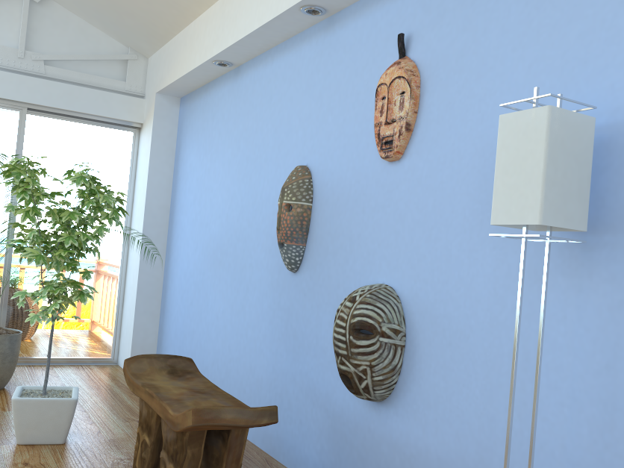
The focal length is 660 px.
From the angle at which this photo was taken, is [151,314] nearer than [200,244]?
No

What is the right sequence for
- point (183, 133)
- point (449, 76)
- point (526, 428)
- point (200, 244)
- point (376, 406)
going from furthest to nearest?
1. point (183, 133)
2. point (200, 244)
3. point (376, 406)
4. point (449, 76)
5. point (526, 428)

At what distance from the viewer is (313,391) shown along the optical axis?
9.95ft

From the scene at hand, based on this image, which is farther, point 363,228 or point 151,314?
point 151,314

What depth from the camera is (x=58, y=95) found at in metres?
5.19

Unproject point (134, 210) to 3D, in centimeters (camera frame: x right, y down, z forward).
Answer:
(-146, -19, 549)

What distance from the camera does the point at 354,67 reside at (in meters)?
2.99

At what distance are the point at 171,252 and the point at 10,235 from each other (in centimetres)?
120

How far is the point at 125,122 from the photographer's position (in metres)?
5.47

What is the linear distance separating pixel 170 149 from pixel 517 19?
12.0ft

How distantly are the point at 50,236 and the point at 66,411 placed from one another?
0.85m

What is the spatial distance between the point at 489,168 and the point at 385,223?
0.60 m

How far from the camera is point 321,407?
117 inches

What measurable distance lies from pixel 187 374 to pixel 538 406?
5.41 feet

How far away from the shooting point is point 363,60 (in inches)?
115

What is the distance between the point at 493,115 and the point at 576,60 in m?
0.34

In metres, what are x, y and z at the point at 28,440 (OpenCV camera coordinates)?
(-1.36, 1.00, 3.21)

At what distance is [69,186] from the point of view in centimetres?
535

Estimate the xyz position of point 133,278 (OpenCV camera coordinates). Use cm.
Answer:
(-142, 35, 530)

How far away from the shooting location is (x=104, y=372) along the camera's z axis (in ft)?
16.9

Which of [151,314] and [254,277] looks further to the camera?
[151,314]

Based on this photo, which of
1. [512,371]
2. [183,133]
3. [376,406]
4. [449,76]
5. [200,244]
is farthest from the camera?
[183,133]

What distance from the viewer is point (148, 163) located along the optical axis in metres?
5.25
